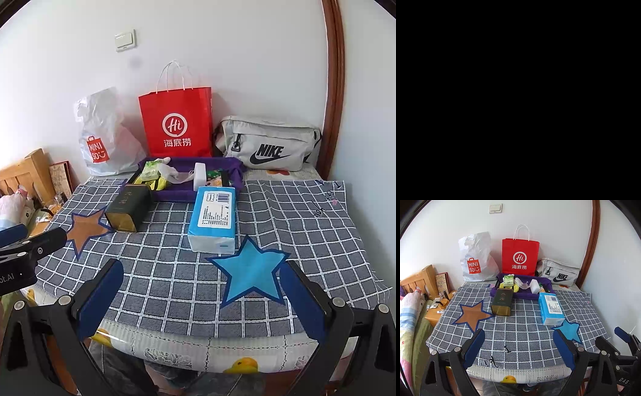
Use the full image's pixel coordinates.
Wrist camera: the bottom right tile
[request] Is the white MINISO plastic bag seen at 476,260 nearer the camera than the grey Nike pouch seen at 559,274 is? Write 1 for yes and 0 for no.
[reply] 1
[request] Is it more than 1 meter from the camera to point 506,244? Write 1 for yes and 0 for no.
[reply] 0
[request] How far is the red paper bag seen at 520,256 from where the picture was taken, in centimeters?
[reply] 52.2 centimeters
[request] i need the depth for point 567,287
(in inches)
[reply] 25.2 inches
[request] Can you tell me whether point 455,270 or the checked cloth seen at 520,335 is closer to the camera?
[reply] the checked cloth seen at 520,335
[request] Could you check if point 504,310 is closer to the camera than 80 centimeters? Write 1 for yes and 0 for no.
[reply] 1
